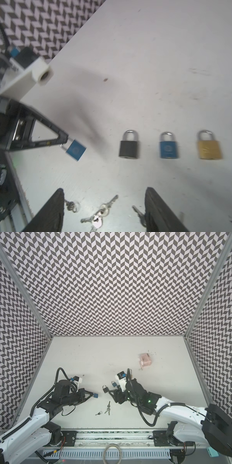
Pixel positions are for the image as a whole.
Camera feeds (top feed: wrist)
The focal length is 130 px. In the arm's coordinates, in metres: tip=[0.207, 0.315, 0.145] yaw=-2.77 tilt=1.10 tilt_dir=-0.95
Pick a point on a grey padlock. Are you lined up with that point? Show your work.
Grey padlock: pixel (128, 145)
Going straight down, the gripper lands at: (139, 204)
Error right in the picture ≈ -0.002 m
Error up in the picture ≈ 0.083 m
Picture right, in the arm's axes = (cos(yaw), sin(yaw)) = (cos(-2.77), sin(-2.77)) = (-0.932, -0.363)
Picture up, in the arm's axes = (-sin(yaw), cos(yaw)) = (0.363, -0.932)
Move = error right × picture right + error up × picture up = -0.002 × (-0.932, -0.363) + 0.083 × (0.363, -0.932) = (0.032, -0.077) m
New position = tip + move = (0.207, 0.315) + (0.032, -0.077) = (0.239, 0.238) m
Length of the move = √(0.032² + (-0.077)²) = 0.083 m
Lined up (within 0.02 m)? 0.083 ≥ 0.02, so no
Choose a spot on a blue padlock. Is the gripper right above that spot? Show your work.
Blue padlock: pixel (76, 150)
Going straight down, the gripper lands at: (139, 204)
Error right in the picture ≈ -0.073 m
Error up in the picture ≈ 0.068 m
Picture right, in the arm's axes = (cos(yaw), sin(yaw)) = (cos(-2.77), sin(-2.77)) = (-0.932, -0.363)
Picture up, in the arm's axes = (-sin(yaw), cos(yaw)) = (0.363, -0.932)
Move = error right × picture right + error up × picture up = -0.073 × (-0.932, -0.363) + 0.068 × (0.363, -0.932) = (0.093, -0.037) m
New position = tip + move = (0.207, 0.315) + (0.093, -0.037) = (0.300, 0.278) m
Length of the move = √(0.093² + (-0.037)²) = 0.100 m
Lined up (within 0.02 m)? 0.100 ≥ 0.02, so no
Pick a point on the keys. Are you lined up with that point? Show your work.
Keys: pixel (96, 218)
Going straight down, the gripper lands at: (139, 204)
Error right in the picture ≈ -0.073 m
Error up in the picture ≈ -0.017 m
Picture right, in the arm's axes = (cos(yaw), sin(yaw)) = (cos(-2.77), sin(-2.77)) = (-0.932, -0.363)
Picture up, in the arm's axes = (-sin(yaw), cos(yaw)) = (0.363, -0.932)
Move = error right × picture right + error up × picture up = -0.073 × (-0.932, -0.363) + (-0.017) × (0.363, -0.932) = (0.062, 0.042) m
New position = tip + move = (0.207, 0.315) + (0.062, 0.042) = (0.269, 0.357) m
Length of the move = √(0.062² + 0.042²) = 0.075 m
Lined up (within 0.02 m)? 0.075 ≥ 0.02, so no
